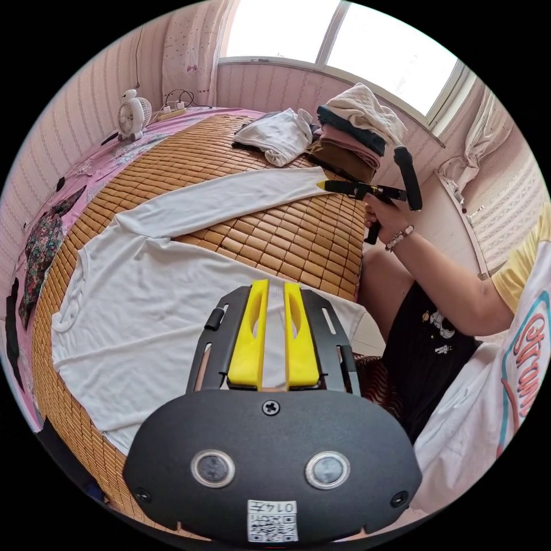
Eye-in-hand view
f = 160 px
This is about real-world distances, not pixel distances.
Q: what is distance between pixel (221,314) and pixel (209,326)
A rough figure will do.
A: It comes to 1 centimetre.
Q: From where the camera sits, does pixel (216,415) lie nearer than pixel (209,326)?
A: Yes.
Q: Please tell me the depth of pixel (248,306) as seen from the camera. A rough figure will do.
A: 10 centimetres or so.
Q: How far is pixel (380,310) from me, looking through this camera? A rough figure will do.
A: Close to 29 centimetres.
Q: Which sits further from the lens, pixel (340,262) or pixel (221,314)?
A: Farther: pixel (340,262)
